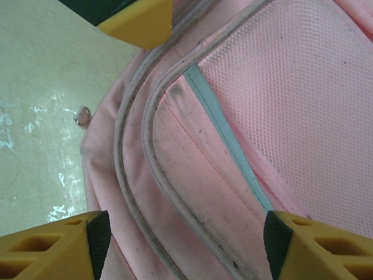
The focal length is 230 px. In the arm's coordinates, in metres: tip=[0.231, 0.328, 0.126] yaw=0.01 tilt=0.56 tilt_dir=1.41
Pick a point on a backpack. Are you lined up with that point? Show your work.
Backpack: pixel (175, 174)
Spot straight below the gripper: (182, 208)
Gap right in the picture ≈ -0.005 m
Gap up in the picture ≈ 0.019 m
Picture right, in the arm's axes = (cos(yaw), sin(yaw)) = (cos(0.01), sin(0.01)) = (1.000, 0.010)
Picture up, in the arm's axes = (-sin(yaw), cos(yaw)) = (-0.010, 1.000)
Move = gap right × picture right + gap up × picture up = -0.005 × (1.000, 0.010) + 0.019 × (-0.010, 1.000) = (-0.005, 0.019) m
Target = tip + move = (0.231, 0.328) + (-0.005, 0.019) = (0.226, 0.347) m
Length of the move = √((-0.005)² + 0.019²) = 0.01965 m
Lined up (within 0.02 m)? 0.01965 < 0.02, so yes
